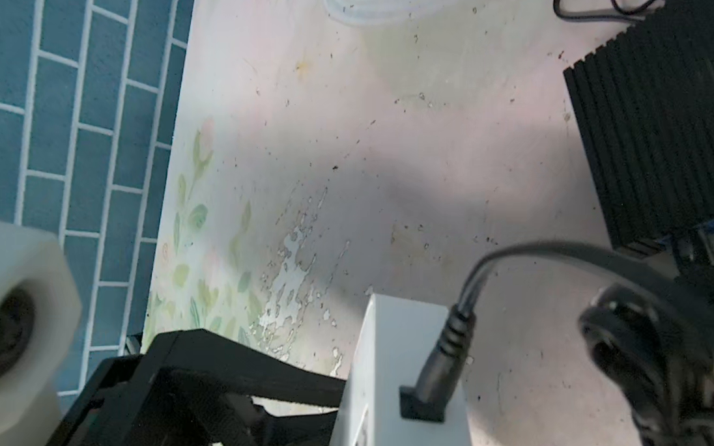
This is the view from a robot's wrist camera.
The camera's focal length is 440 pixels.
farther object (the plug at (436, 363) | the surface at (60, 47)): surface at (60, 47)
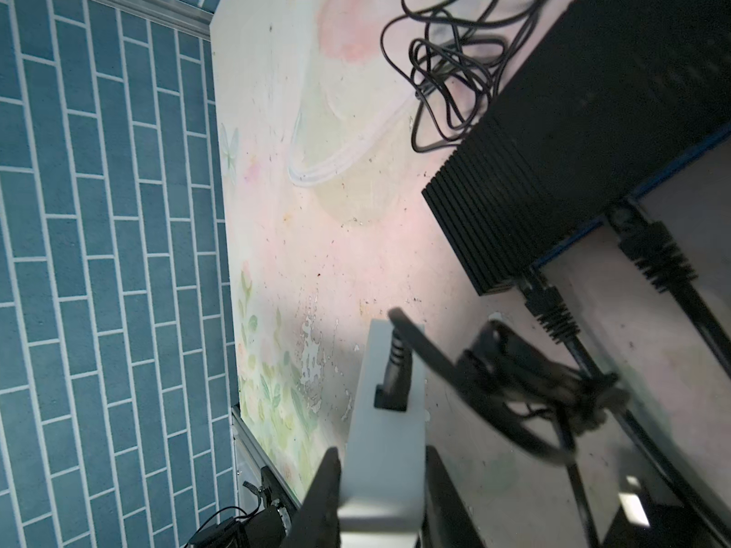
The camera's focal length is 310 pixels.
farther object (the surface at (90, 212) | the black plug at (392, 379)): surface at (90, 212)
